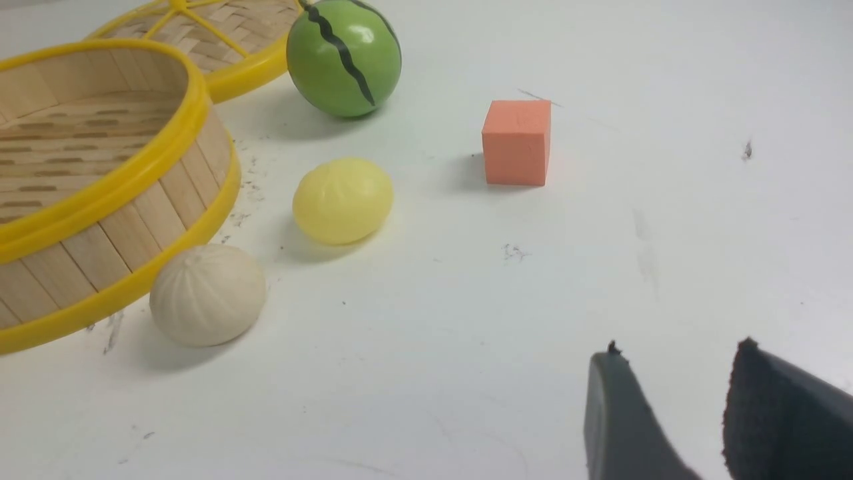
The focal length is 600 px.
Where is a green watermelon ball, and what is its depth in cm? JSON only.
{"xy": [344, 55], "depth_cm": 36.7}
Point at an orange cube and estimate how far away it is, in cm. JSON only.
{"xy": [516, 129], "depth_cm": 31.7}
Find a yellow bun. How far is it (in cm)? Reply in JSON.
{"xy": [344, 192], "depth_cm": 30.5}
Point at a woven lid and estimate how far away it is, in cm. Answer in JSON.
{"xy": [229, 32], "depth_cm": 49.1}
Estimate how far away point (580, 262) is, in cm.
29.0
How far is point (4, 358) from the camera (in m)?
0.31
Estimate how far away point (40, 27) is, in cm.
68.5
